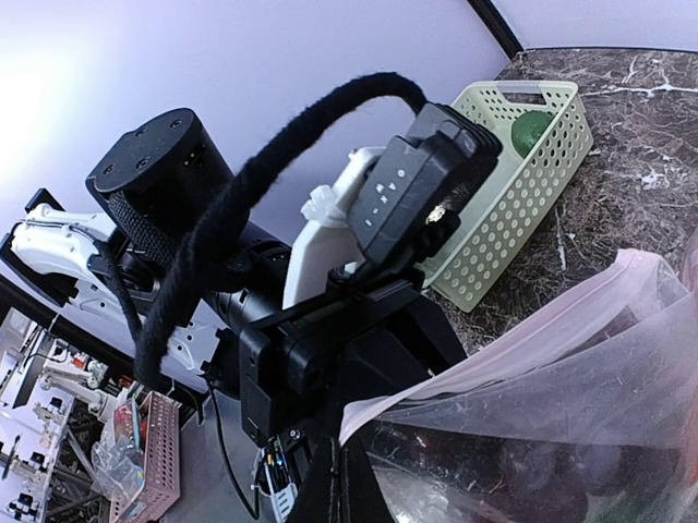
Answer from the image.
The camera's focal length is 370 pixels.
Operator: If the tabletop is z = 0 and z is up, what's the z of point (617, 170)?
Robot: 0.0 cm
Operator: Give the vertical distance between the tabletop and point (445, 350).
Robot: 19.8 cm
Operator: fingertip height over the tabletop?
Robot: 24.5 cm
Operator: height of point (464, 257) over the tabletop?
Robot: 6.6 cm
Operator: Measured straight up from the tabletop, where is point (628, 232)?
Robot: 0.0 cm
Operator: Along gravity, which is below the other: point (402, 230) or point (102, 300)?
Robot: point (402, 230)
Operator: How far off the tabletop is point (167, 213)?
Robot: 30.8 cm
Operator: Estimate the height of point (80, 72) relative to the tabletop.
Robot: 54.9 cm
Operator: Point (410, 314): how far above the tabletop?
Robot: 21.4 cm
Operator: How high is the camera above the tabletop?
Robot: 31.9 cm
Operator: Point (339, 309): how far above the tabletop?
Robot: 24.0 cm
